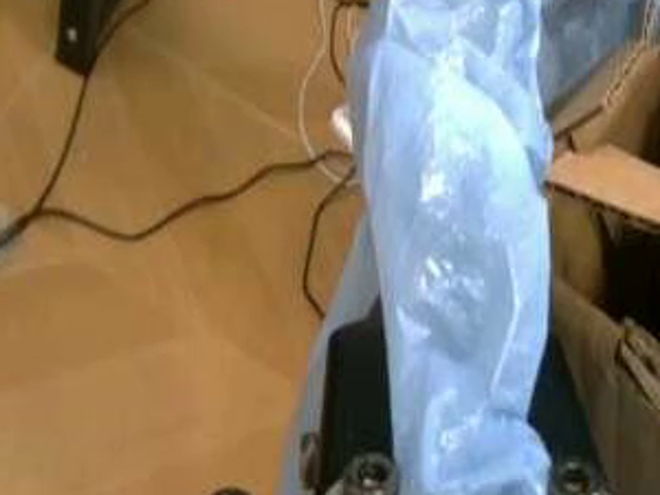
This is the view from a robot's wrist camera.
### Which is the more faraway one, pixel (243, 337) or pixel (172, 51)? Answer in a sentence.
The farther one is pixel (172, 51).

### Need the farther of pixel (29, 201) and pixel (115, 73) from the camera. Tell me briefly.
Pixel (115, 73), by depth.

### Work out how far pixel (342, 23) is from the camera's viewpoint. [m] Tell me briefly.
1.576 m from the camera.

### please estimate depth for pixel (126, 210)
[m] Answer in a sentence.
Its depth is about 1.140 m.

### what is distance of pixel (84, 386) to the camera
[m] Answer in a sentence.
Its depth is about 0.977 m.

